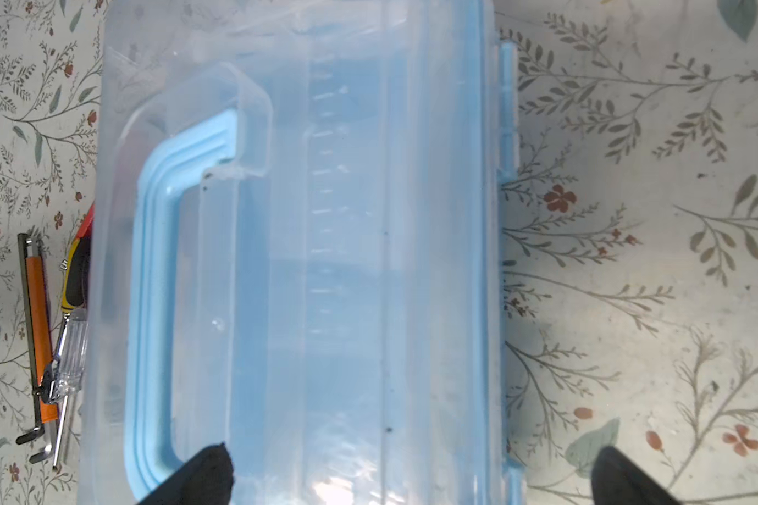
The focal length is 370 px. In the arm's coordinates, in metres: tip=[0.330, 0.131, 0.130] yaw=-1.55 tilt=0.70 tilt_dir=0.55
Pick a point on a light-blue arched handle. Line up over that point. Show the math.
Light-blue arched handle: at (193, 151)
Going straight down, the gripper lands at: (491, 380)
Offset right in the image ≈ -0.075 m
Offset up in the image ≈ 0.087 m
Image right, in the arm's axes = (cos(yaw), sin(yaw)) = (cos(-1.55), sin(-1.55)) = (0.021, -1.000)
Image up, in the arm's axes = (-sin(yaw), cos(yaw)) = (1.000, 0.021)
Move = offset right · image right + offset up · image up = -0.075 · (0.021, -1.000) + 0.087 · (1.000, 0.021) = (0.085, 0.077) m
New position = tip + move = (0.330, 0.131) + (0.085, 0.077) = (0.415, 0.208) m
Length of the move = √(0.085² + 0.077²) = 0.115 m
Lined up before moving (within 0.02 m)? 0.115 ≥ 0.02, so no
